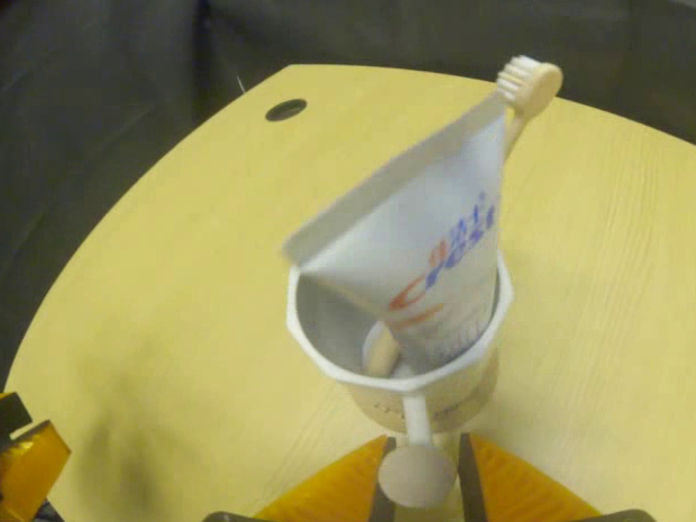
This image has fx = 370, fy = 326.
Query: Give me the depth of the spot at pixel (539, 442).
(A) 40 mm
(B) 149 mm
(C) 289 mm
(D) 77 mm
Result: (B)
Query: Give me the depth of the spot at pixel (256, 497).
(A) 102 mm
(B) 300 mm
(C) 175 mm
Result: (C)
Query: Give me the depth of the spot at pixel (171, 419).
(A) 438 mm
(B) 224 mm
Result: (B)
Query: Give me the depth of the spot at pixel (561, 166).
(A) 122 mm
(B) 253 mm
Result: (B)
